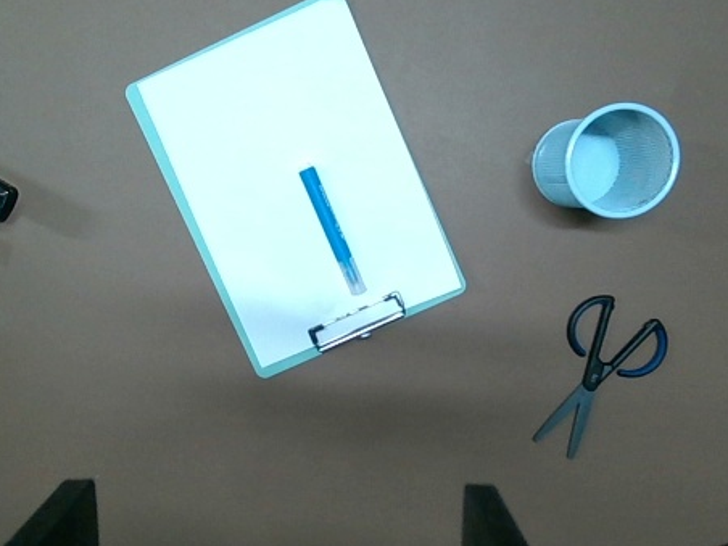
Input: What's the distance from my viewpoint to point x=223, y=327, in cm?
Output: That's 60.5 centimetres.
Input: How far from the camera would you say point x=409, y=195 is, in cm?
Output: About 59.3 centimetres from the camera.
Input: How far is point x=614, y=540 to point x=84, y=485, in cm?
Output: Best guess: 63.0 centimetres.
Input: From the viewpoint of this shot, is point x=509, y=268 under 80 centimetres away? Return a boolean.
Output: true
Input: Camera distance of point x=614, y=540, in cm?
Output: It's roughly 63.6 centimetres from the lens.
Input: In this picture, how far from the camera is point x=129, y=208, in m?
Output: Around 0.591 metres.
